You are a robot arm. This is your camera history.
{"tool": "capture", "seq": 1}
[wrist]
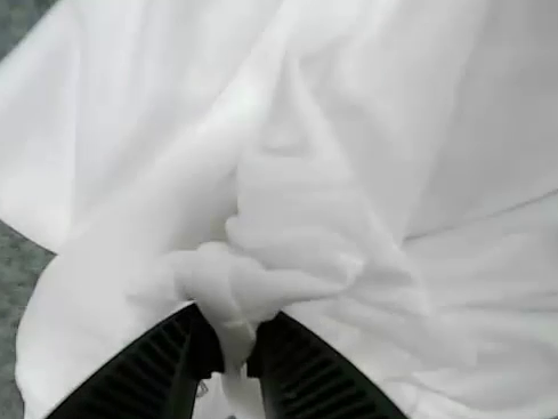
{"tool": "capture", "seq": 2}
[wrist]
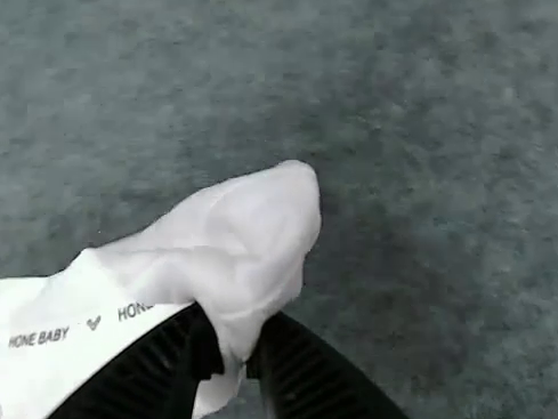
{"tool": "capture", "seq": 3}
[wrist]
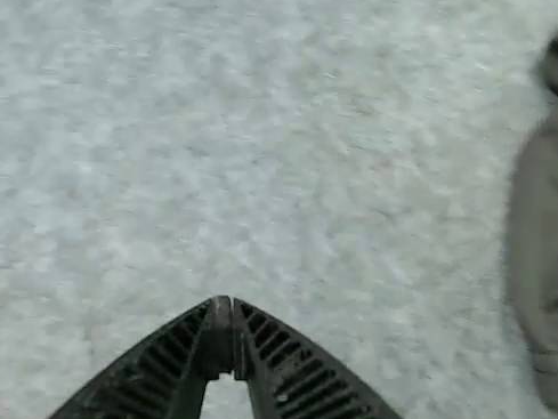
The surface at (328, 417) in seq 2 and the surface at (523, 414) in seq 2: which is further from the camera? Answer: The surface at (523, 414) in seq 2 sits farther back.
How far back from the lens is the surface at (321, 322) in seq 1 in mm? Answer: About 151 mm.
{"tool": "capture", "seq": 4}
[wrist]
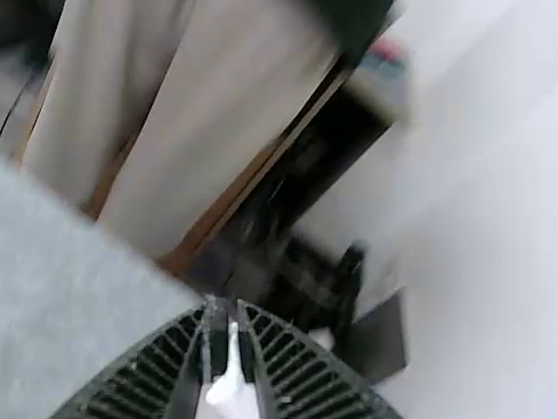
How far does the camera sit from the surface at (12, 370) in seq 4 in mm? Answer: About 434 mm.
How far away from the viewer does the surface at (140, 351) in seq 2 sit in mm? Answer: I'd say 105 mm.
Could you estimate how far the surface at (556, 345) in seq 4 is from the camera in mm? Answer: Maybe 798 mm.
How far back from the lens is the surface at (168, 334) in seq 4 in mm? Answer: The camera is 112 mm from the surface at (168, 334) in seq 4.
